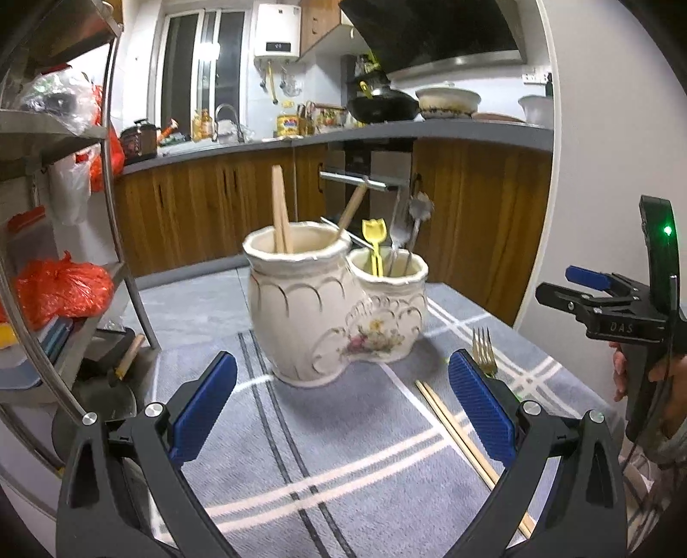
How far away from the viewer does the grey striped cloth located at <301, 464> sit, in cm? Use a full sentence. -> Along the camera's viewing axis, the grey striped cloth located at <301, 464> is 16.4cm out.
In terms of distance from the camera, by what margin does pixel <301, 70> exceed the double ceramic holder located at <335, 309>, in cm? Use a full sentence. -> Pixel <301, 70> is farther from the camera than the double ceramic holder located at <335, 309> by 143.6cm.
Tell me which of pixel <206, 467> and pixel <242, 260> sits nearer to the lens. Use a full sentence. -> Pixel <206, 467> and pixel <242, 260> differ in depth, and the closer of them is pixel <206, 467>.
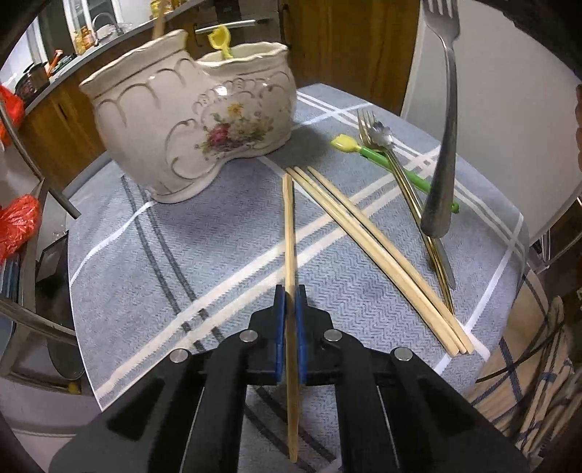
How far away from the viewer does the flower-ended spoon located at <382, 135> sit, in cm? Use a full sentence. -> Along the camera's viewing axis, the flower-ended spoon located at <382, 135> is 19.3cm out.
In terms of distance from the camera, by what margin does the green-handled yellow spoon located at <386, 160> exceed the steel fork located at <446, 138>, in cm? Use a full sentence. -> The green-handled yellow spoon located at <386, 160> is farther from the camera than the steel fork located at <446, 138> by 9.6cm.
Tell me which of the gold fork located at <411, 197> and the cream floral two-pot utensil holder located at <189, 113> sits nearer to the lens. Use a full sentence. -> The gold fork located at <411, 197> and the cream floral two-pot utensil holder located at <189, 113> differ in depth, and the closer of them is the cream floral two-pot utensil holder.
